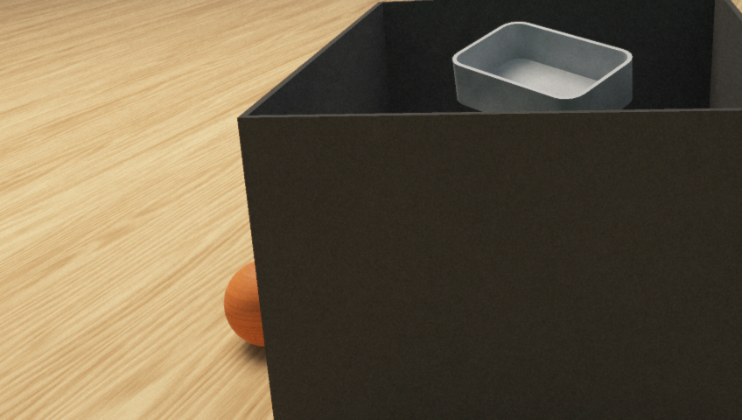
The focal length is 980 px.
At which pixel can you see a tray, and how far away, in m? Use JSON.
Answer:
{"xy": [542, 70], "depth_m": 0.784}

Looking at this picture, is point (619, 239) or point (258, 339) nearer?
point (619, 239)

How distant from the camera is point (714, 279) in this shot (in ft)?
1.69

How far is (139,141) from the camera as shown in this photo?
1.34 meters

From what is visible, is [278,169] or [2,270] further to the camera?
[2,270]

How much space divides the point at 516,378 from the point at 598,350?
1.95 inches

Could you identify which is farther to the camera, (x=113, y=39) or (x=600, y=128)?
(x=113, y=39)

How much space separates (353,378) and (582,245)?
160 millimetres

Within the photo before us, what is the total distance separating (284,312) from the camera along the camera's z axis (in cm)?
57.6

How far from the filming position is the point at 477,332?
0.56m

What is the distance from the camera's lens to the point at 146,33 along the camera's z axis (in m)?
2.18

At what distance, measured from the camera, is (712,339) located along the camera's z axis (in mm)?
527

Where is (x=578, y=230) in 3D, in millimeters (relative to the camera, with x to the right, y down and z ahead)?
(111, 11, 521)

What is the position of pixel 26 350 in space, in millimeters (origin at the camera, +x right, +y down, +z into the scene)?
(-273, 111, 775)

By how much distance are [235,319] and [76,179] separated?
546 mm

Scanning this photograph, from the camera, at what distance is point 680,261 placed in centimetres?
51.5

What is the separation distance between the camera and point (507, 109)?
28.77 inches

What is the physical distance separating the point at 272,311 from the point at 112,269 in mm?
389
